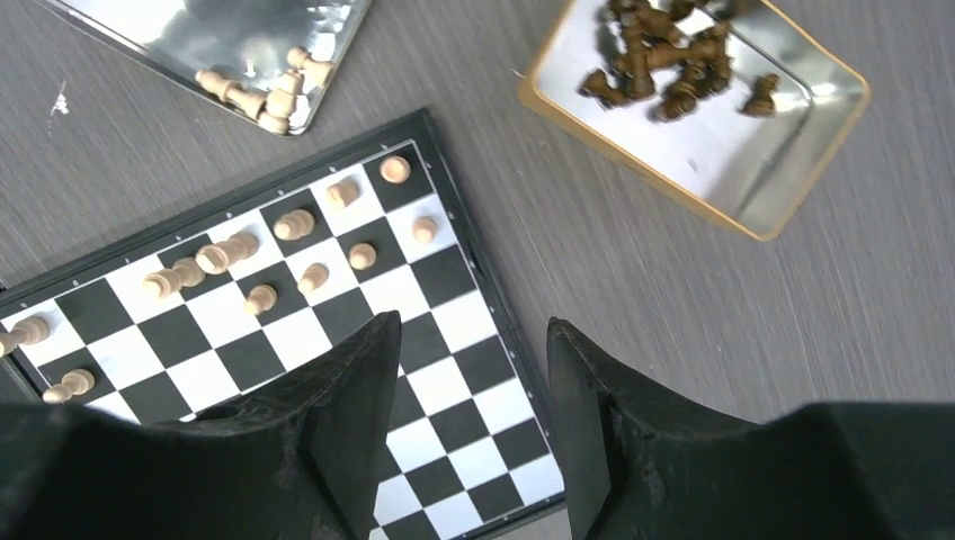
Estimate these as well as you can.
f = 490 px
to get centred horizontally in the frame, the tray seen at <734, 163> needs to go left.
the way the board seen at <177, 351> has to move sideways to be horizontally centred in the shot: right.
Horizontally, the gripper falls on this side of the dozen pale beige wooden chessmen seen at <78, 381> in the photo: right
In image terms, the vertical direction the tray seen at <734, 163> must move to reach the dozen pale beige wooden chessmen is down.
